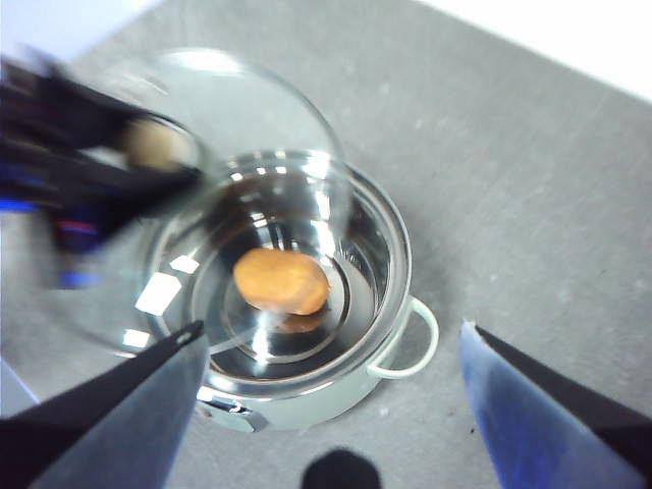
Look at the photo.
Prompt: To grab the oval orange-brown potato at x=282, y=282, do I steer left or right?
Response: Left for the oval orange-brown potato at x=282, y=282.

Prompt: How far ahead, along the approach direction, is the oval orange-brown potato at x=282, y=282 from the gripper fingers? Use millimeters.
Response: Around 258 millimeters forward.

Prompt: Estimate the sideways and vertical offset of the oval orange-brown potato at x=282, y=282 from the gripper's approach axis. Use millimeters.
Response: Shift 46 millimeters left and 111 millimeters down.

